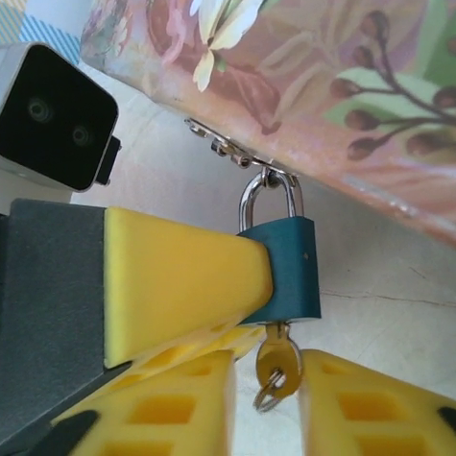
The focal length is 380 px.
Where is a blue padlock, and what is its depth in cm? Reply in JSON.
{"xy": [288, 269], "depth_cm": 8.9}
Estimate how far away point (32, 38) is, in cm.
57.7
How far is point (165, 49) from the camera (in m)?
0.101
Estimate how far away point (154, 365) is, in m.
0.084
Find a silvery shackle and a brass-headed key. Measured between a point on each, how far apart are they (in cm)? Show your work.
Silvery shackle: at (246, 202), depth: about 10.8 cm
Brass-headed key: at (278, 363), depth: about 8.9 cm
Gap across the image: about 4.0 cm
Depth gap = 10.8 - 8.9 = 1.9 cm
Total distance = sqrt(gap across the image^2 + depth gap^2) = sqrt(4.0^2 + 1.9^2) = 4.4 cm
